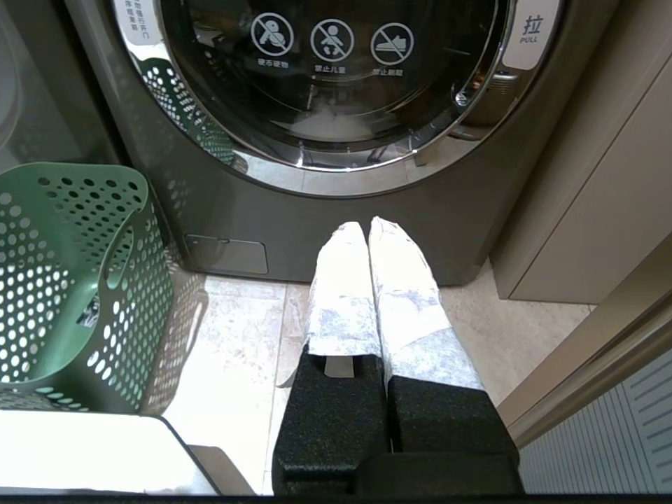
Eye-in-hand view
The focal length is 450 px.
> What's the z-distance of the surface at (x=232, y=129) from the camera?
Somewhere near 0.662 meters.
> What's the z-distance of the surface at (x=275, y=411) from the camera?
Somewhere near 0.833 meters.
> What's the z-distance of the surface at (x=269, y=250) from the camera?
Somewhere near 0.913 meters.
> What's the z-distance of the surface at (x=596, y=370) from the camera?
Somewhere near 0.370 meters.
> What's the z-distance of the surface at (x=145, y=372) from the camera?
Somewhere near 0.814 meters.
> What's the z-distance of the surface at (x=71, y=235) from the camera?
Somewhere near 0.894 meters.
